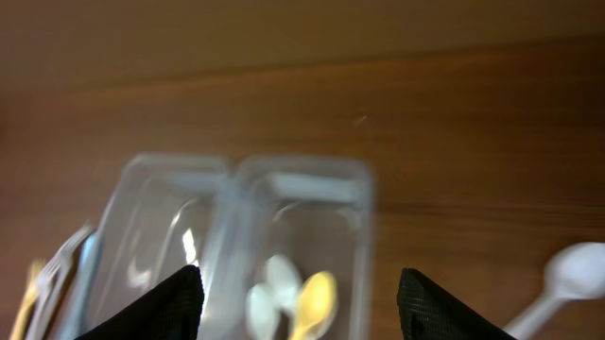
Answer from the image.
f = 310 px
To check whether a tray fits between them, you run a ruler from the yellow spoon at (316, 306) toward the broad white spoon at (574, 280). Which way in the picture does it point, left or right?
Answer: right
In this photo, which edge of the broad white spoon at (574, 280) faces toward the yellow spoon at (316, 306): left or right?
Answer: left
